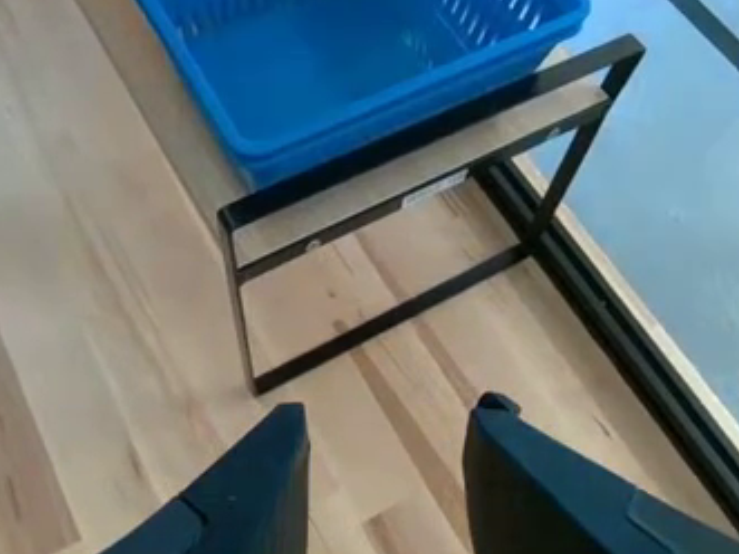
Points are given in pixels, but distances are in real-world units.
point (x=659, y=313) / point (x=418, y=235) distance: 1109 millimetres
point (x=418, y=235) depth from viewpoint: 485 millimetres
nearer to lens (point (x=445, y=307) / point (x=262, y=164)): point (x=262, y=164)
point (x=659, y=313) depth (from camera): 1451 millimetres
